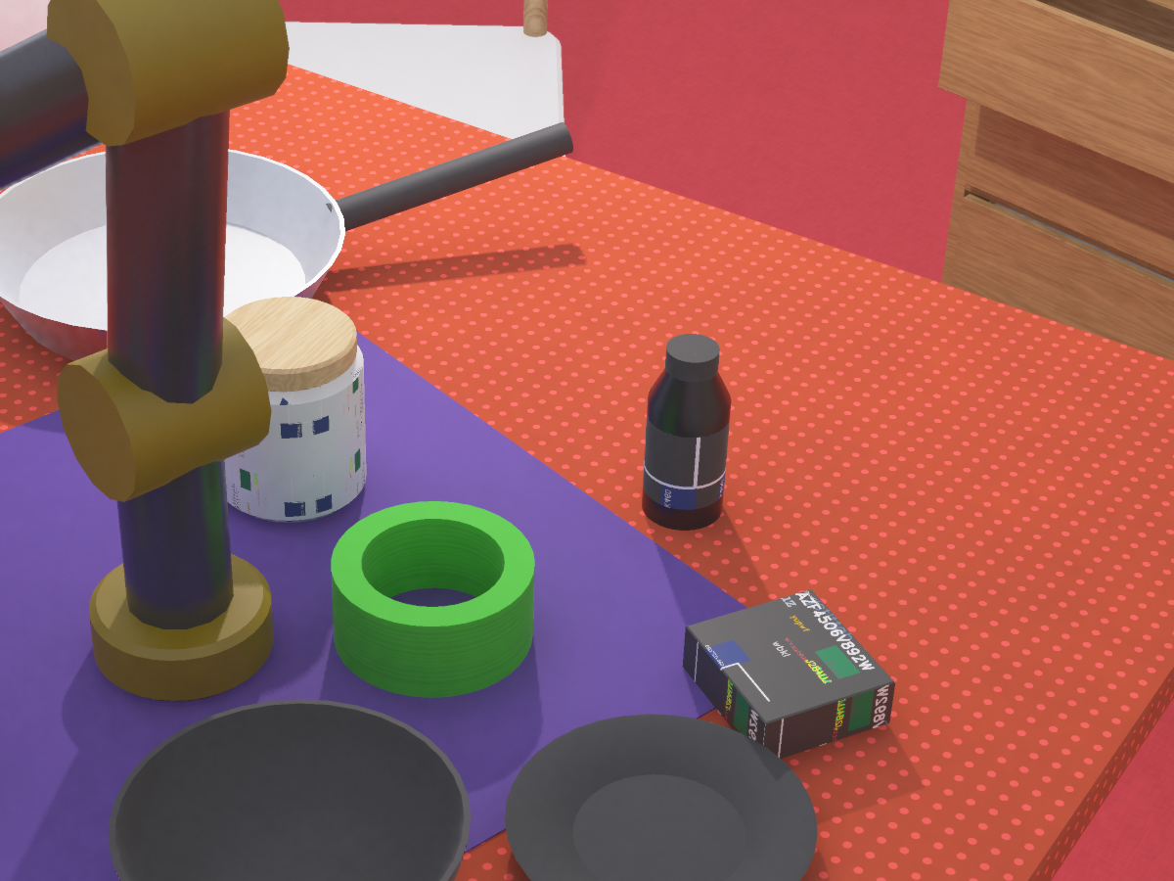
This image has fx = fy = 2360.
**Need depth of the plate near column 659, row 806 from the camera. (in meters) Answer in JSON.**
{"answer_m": 1.17}

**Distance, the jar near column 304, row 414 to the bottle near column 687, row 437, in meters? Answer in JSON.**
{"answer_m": 0.21}

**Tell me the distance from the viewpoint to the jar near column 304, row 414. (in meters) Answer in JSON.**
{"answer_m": 1.31}

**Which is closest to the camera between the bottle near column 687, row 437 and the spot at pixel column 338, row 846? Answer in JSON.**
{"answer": "spot at pixel column 338, row 846"}

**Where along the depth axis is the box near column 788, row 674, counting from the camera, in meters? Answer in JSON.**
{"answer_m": 1.22}

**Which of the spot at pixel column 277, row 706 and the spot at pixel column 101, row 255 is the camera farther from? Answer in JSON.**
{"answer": "spot at pixel column 101, row 255"}

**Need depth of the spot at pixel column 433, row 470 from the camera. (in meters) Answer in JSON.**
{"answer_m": 1.40}

